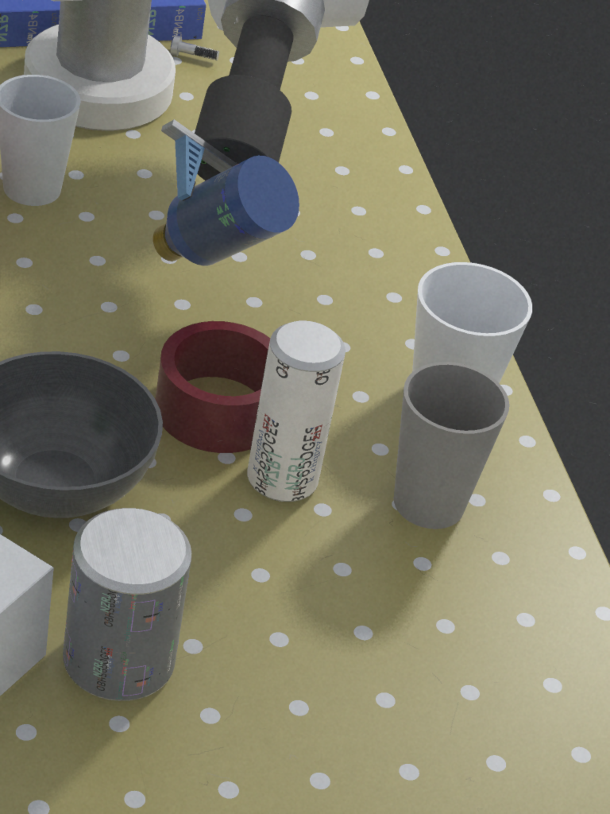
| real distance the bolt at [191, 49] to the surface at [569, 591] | 0.71 meters |
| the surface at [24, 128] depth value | 1.62 meters |
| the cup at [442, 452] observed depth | 1.40 meters |
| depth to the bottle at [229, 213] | 1.47 meters |
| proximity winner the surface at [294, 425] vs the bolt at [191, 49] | the surface at [294, 425] |
